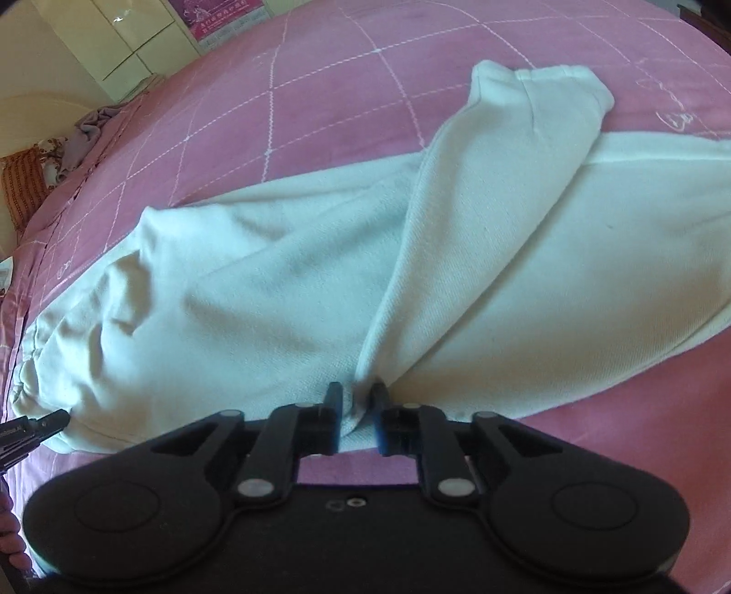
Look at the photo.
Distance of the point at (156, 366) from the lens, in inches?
8.8 in.
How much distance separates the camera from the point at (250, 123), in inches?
14.4 in.
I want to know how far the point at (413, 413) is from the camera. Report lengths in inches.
3.9 in.
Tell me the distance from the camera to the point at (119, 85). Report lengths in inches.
47.6 in.
